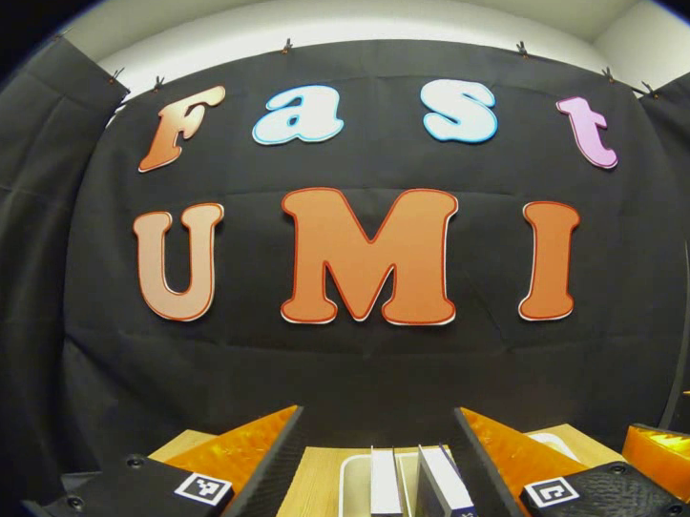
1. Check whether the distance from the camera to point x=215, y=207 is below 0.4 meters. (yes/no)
no
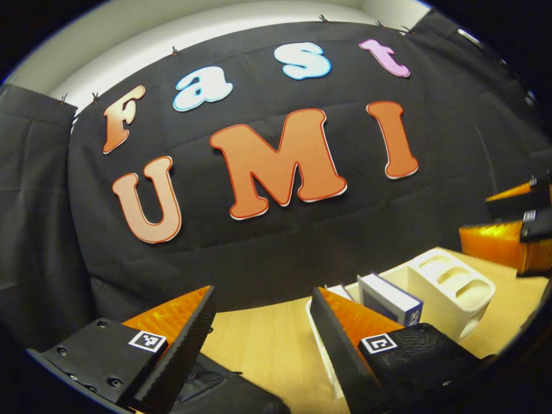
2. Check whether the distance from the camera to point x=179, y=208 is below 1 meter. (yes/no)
yes
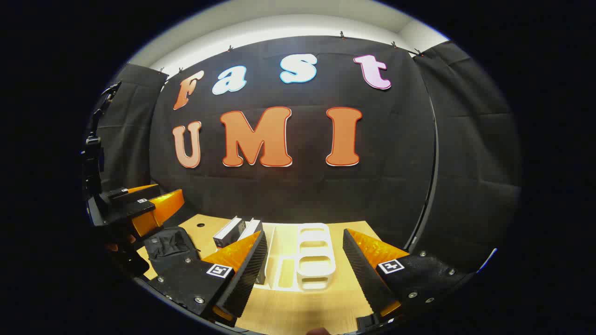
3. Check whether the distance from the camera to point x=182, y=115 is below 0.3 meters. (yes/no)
no
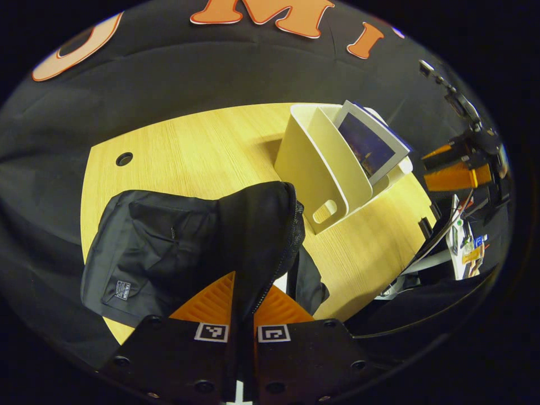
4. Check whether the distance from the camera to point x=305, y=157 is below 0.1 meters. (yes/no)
no
